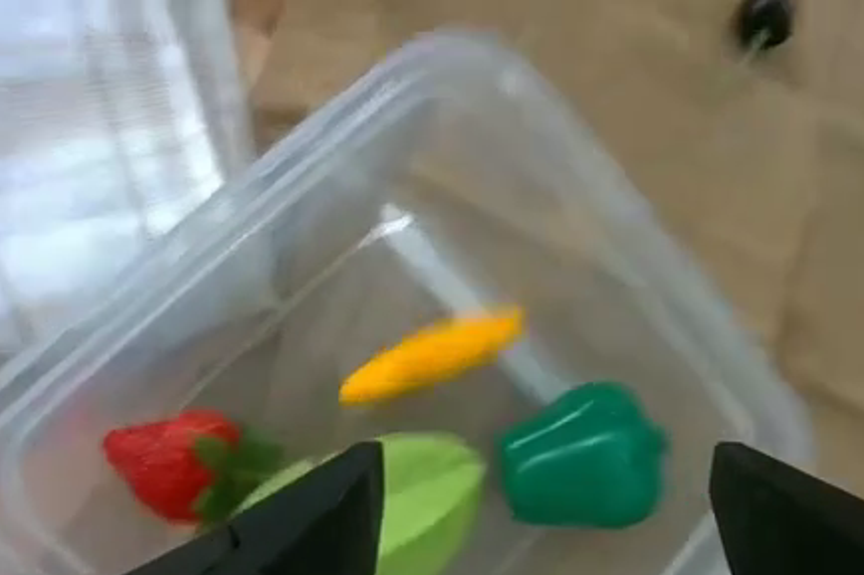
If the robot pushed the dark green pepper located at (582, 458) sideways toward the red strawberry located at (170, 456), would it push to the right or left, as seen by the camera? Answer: Left
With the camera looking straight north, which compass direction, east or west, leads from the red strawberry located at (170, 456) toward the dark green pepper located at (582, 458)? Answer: East
